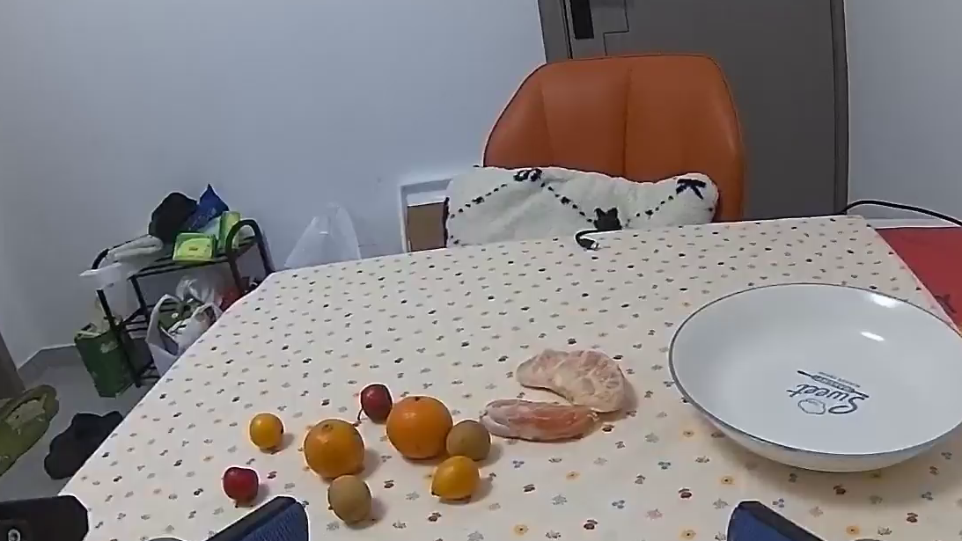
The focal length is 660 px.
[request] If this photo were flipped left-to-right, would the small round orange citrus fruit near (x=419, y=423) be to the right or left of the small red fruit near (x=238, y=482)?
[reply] left
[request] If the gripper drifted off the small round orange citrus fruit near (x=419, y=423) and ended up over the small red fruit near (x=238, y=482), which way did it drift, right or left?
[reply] left
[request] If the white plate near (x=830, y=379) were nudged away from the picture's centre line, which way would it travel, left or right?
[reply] right
